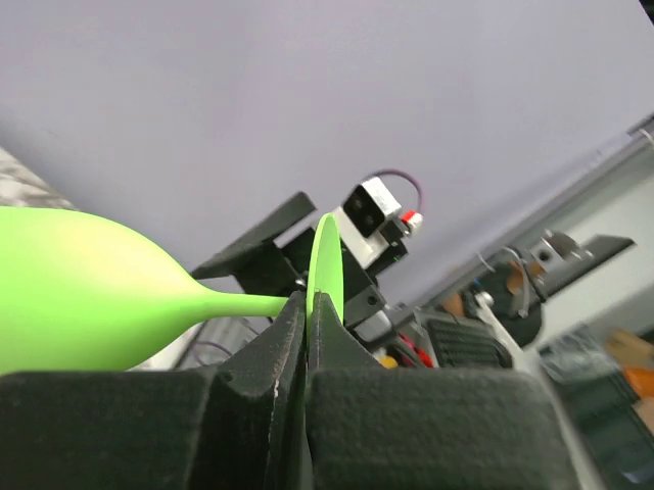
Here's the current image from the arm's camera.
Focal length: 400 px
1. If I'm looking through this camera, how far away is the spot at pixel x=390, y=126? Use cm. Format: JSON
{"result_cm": 70.8}
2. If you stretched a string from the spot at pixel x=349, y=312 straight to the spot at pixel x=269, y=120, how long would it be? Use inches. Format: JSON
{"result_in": 20.0}
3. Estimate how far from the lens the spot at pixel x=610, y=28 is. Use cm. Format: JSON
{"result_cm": 60.5}
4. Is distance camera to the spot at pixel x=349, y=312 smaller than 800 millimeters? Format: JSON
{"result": true}
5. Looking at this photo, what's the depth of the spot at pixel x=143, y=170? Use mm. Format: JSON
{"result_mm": 805}
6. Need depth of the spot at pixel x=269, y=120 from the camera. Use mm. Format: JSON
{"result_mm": 728}
